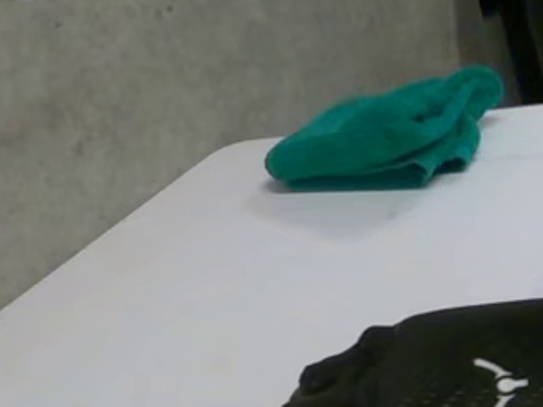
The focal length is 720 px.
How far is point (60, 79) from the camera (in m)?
0.84
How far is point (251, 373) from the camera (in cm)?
49.5
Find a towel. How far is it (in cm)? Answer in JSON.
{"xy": [416, 131], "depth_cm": 62.8}
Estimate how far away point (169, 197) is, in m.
0.92
